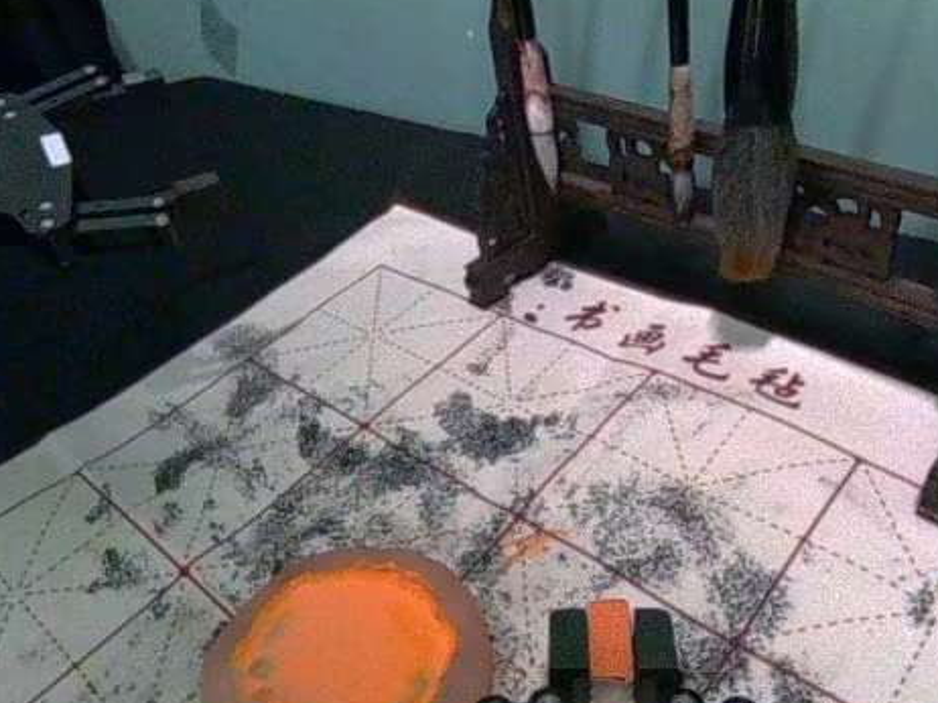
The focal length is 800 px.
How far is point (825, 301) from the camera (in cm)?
39.6
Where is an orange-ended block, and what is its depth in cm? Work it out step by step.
Position in the image: (610, 614)
Edges: (608, 600), (612, 681)
Span in the image = √((612 − 608)² + (681 − 600)²) = 81 px
Actual span ≈ 1.5 cm
Distance = focal length × actual span ÷ span in the image = 800 × 1.5 ÷ 81 = 14.8 cm
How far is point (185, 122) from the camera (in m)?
0.70
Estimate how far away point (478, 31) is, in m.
0.54
